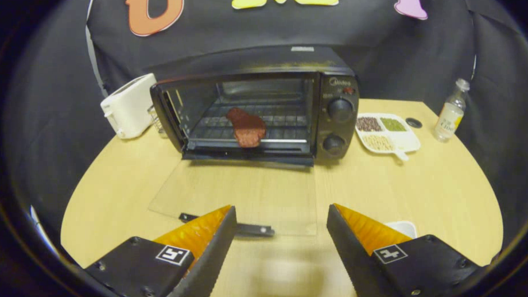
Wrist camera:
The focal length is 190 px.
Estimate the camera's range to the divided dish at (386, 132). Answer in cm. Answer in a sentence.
The distance between the lens and the divided dish at (386, 132) is 39.8cm.
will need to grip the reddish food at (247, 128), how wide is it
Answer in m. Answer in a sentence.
Measured across, the reddish food at (247, 128) comes to 0.060m.
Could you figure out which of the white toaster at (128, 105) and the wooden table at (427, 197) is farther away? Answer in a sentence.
Ranking the white toaster at (128, 105) and the wooden table at (427, 197) by depth, the farther comes out as the white toaster.
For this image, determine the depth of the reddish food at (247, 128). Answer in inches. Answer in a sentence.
The reddish food at (247, 128) has a depth from the camera of 13.4in.
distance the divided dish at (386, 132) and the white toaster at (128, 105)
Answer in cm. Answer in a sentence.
A string stretched from the divided dish at (386, 132) to the white toaster at (128, 105) would measure 70.8cm.
